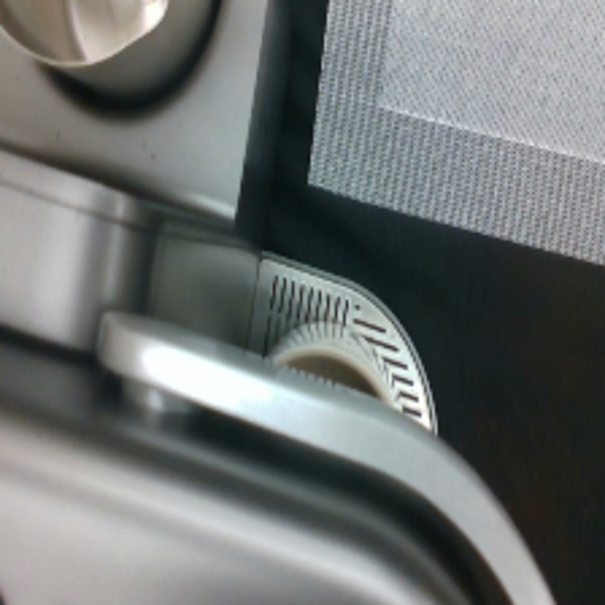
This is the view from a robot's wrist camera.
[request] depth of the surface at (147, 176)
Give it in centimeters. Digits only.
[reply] 30.0
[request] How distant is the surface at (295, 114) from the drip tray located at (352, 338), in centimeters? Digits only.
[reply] 10.6
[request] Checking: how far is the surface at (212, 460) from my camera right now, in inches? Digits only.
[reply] 5.4
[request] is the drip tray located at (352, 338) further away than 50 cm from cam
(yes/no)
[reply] No
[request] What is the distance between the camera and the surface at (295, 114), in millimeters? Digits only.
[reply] 429
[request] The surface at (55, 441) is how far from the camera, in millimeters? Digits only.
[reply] 131
